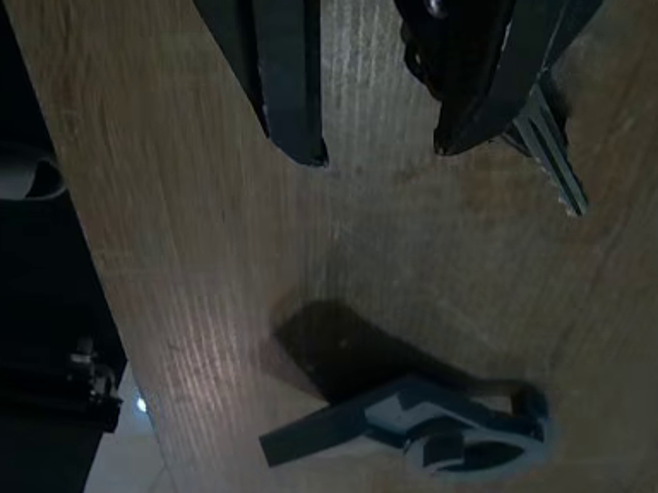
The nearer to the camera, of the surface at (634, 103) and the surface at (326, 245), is the surface at (634, 103).
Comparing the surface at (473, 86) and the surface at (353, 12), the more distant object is the surface at (353, 12).
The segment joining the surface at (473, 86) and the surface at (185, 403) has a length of 24.5 centimeters.
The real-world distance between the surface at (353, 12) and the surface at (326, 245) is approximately 8.7 centimeters.
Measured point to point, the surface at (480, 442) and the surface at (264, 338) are 11.6 centimeters apart.
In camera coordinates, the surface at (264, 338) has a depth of 27.0 centimeters.
